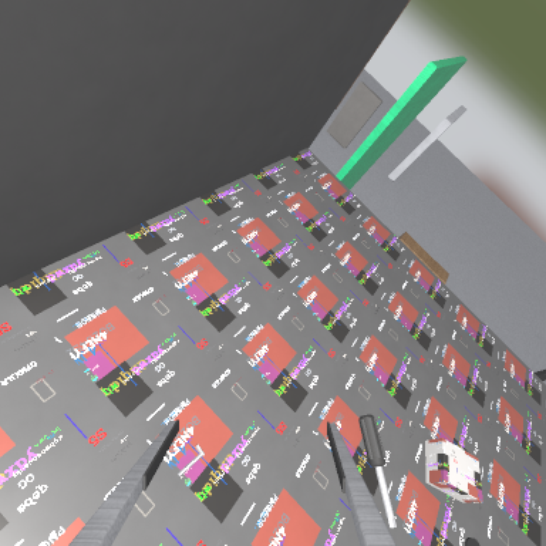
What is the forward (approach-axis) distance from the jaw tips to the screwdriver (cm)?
For the fingertips to be even with the screwdriver, the arm must advance 30.3 cm.
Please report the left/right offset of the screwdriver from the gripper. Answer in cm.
The left-right offset of the screwdriver with respect to the end effector is 14.4 cm right.
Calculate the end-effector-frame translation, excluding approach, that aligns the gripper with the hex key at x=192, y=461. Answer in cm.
The gripper is lined up with the hex key at x=192, y=461 once it moves 8.4 cm left and 15.9 cm down.
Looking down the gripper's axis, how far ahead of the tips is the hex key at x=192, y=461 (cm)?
Measured along the approach axis, the fingertips are short of the hex key at x=192, y=461 by 21.6 cm.
